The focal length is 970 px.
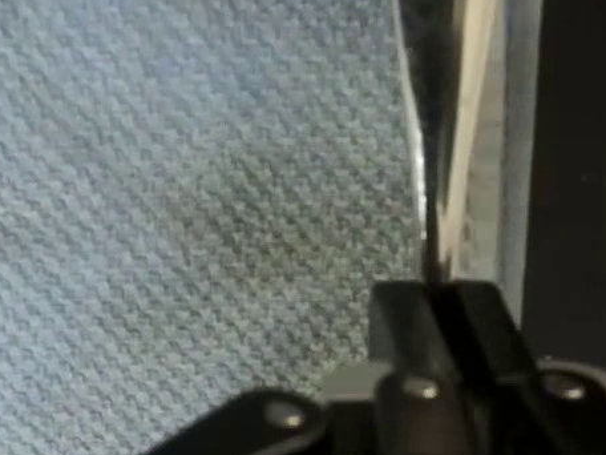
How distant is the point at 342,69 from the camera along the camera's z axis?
208mm

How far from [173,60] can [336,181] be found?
44mm

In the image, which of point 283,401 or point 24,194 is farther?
point 24,194

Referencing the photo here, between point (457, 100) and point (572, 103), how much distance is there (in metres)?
0.075

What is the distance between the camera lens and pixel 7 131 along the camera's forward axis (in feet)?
0.692

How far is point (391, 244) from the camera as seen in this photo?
0.222 meters

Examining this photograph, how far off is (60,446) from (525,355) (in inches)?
5.42

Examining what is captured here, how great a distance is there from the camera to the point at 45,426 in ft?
0.771

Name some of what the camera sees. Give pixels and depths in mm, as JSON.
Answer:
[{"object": "silver fork", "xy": [447, 21], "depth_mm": 156}]

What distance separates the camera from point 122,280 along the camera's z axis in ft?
0.734

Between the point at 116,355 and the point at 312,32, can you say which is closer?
the point at 312,32

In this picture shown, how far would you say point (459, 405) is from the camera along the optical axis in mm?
125

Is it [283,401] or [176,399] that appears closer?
[283,401]

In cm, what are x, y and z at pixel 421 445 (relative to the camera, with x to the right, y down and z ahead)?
(1.3, 2.5, 11.1)

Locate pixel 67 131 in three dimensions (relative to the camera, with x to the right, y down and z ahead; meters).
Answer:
(-0.051, -0.021, 0.211)

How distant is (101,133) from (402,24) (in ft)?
0.269

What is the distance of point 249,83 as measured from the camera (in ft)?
0.686

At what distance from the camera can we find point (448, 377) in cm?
13.3
